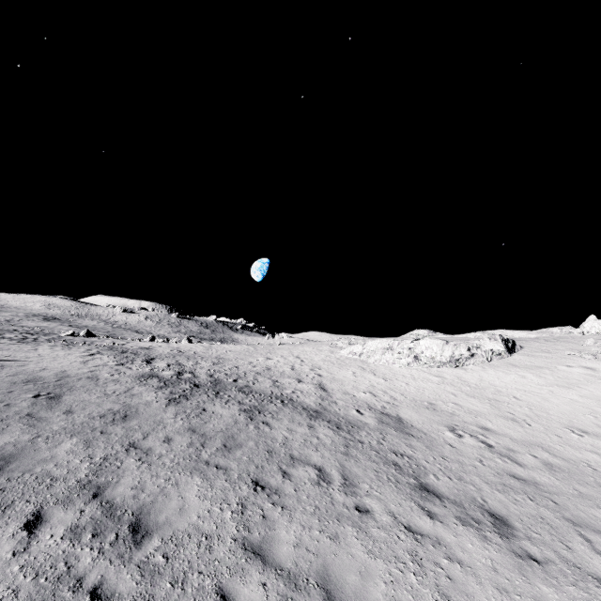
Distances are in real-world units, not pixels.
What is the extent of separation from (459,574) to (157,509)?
6735mm

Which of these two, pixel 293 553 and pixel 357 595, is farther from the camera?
pixel 293 553

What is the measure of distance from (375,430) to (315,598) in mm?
8619

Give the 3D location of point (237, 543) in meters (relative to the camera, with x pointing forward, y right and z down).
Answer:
(6.28, -1.32, 5.07)

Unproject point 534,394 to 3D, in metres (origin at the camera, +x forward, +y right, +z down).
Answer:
(18.80, 14.66, 5.90)

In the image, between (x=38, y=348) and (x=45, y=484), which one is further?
(x=38, y=348)

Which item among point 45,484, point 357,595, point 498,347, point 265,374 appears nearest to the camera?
point 357,595

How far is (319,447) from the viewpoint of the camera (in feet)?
36.8

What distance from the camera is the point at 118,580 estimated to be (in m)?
5.09

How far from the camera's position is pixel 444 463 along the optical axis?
11.1 meters

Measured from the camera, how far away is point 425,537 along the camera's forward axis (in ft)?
24.0

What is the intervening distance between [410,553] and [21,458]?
9.84 m

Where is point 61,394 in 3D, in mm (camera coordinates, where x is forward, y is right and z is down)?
(12625, -10041, 3965)

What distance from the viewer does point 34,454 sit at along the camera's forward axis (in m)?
8.02

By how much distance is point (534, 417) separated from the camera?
627 inches

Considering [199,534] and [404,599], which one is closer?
[404,599]

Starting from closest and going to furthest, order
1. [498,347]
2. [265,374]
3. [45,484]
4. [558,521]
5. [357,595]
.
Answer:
1. [357,595]
2. [45,484]
3. [558,521]
4. [265,374]
5. [498,347]

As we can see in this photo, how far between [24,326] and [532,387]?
75.7m

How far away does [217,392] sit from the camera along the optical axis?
16.5m

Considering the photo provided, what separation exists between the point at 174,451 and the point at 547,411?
18962 mm

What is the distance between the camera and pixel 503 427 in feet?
48.3

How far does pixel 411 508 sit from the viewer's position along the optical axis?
8.34 metres

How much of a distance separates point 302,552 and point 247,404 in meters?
9.02
